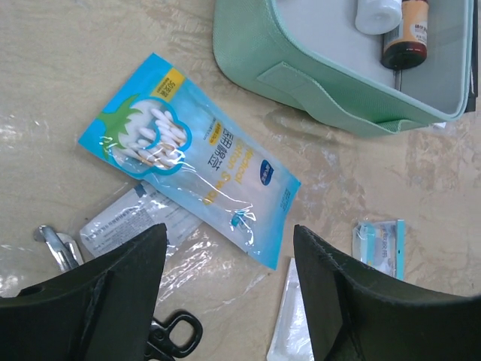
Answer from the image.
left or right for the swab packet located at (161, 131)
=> left
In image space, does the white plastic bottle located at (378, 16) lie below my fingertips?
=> no
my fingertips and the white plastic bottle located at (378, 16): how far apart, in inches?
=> about 11.5 inches
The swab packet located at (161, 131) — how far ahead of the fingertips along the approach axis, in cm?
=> about 8.4 centimeters
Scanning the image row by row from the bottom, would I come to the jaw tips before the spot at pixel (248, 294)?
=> no
